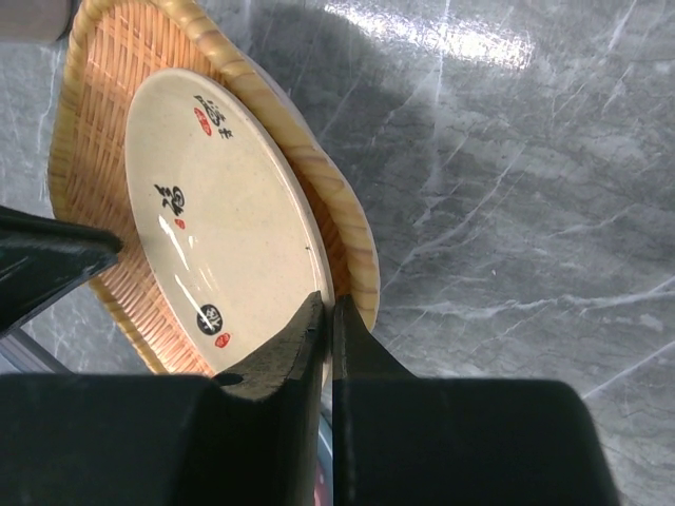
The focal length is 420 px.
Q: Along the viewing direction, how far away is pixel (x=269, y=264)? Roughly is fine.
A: 7 inches.
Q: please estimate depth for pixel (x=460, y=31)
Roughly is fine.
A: 7 inches.
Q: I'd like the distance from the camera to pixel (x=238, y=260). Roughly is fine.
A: 8 inches.
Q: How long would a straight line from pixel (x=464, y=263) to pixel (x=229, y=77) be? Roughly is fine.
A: 5 inches.
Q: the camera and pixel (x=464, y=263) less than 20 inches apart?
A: Yep.
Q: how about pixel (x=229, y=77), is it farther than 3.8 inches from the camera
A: Yep.
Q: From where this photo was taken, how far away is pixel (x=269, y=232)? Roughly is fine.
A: 7 inches.
